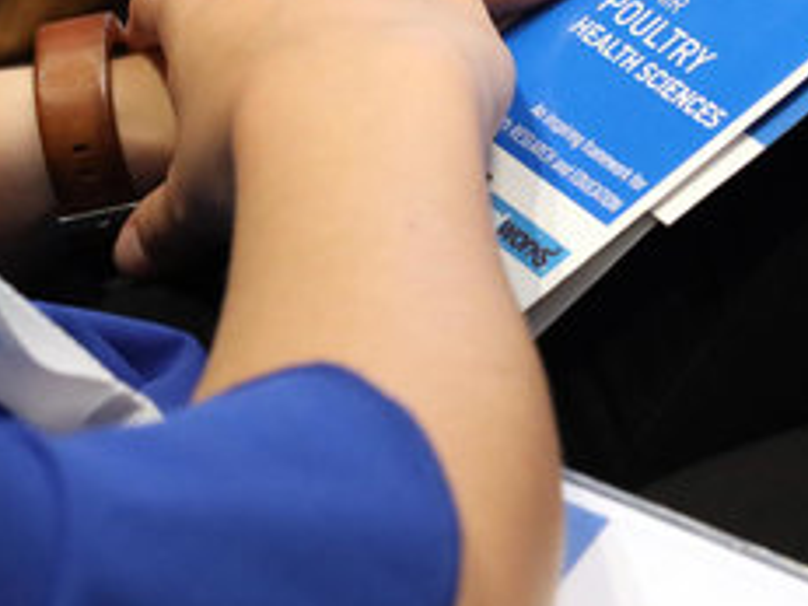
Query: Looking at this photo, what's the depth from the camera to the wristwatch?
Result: 68.1 cm
